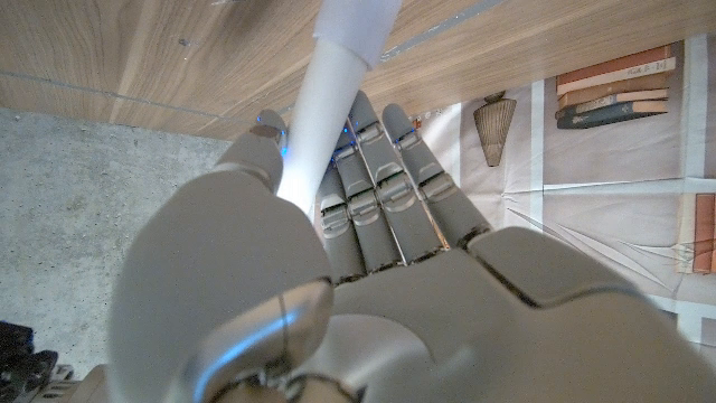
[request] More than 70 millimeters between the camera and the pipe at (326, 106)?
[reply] yes
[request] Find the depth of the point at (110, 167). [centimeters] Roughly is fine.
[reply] 62 centimeters
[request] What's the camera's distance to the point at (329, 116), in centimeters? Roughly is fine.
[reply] 12 centimeters
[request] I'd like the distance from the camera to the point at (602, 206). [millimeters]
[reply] 400 millimeters
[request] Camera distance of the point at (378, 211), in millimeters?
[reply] 120 millimeters
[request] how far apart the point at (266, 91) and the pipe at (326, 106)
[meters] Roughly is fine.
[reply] 0.40 meters
